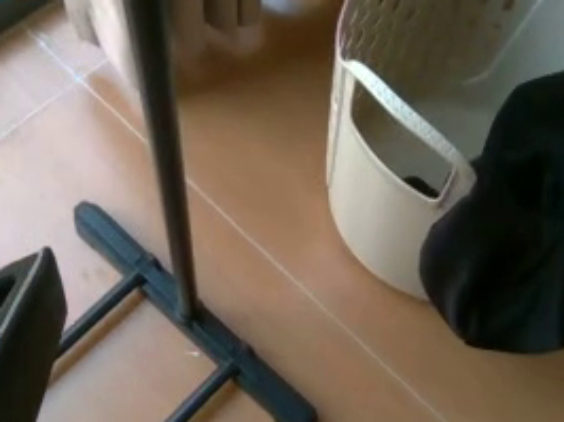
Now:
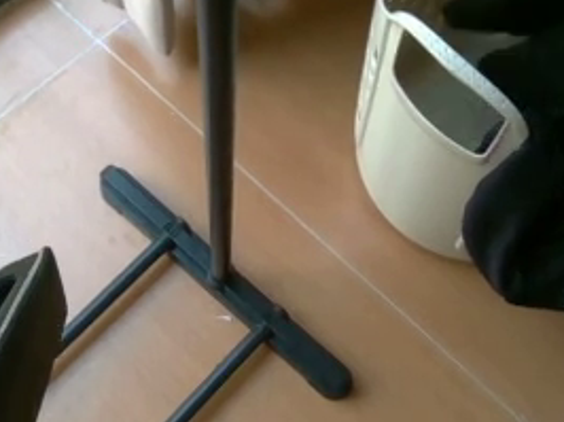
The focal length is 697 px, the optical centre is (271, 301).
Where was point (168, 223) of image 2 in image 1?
[139, 259]
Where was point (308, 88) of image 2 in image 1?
[284, 127]
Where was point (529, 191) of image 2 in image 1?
[479, 236]
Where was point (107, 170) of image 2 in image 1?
[80, 206]
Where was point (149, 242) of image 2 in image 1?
[120, 278]
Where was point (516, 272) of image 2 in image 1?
[472, 315]
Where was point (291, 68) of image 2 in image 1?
[267, 109]
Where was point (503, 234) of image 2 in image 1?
[458, 277]
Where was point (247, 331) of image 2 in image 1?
[214, 368]
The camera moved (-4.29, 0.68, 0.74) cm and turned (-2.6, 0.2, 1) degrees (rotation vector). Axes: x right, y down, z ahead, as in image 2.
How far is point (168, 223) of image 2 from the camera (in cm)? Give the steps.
Match in image 1: (139, 259)
Lens distortion: small
With the camera's turn undone = (139, 259) rotated by (2.6, -0.2, -1) degrees = (135, 229)
Shift in x = 135 - 168 = -33 px
Pixels from centre = 135 - 271 = -136 px
Depth = (focal length · move right - pixels from centre · move ahead) / shift = (697 · (-4.29) - (-136) · 0.74) / (-33) = (-2990.13 - (-100.64)) / (-33) = -2889.49 / (-33) = 87.6 cm
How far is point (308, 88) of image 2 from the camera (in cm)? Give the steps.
Match in image 1: (284, 127)
Lens distortion: small
With the camera's turn undone = (284, 127) rotated by (2.6, -0.2, -1) degrees = (278, 93)
Shift in x = 278 - 308 = -30 px
Pixels from centre = 278 - 271 = 7 px
Depth = (focal length · move right - pixels from centre · move ahead) / shift = (697 · (-4.29) - 7 · 0.74) / (-30) = (-2990.13 - 5.18) / (-30) = -2995.31 / (-30) = 99.8 cm
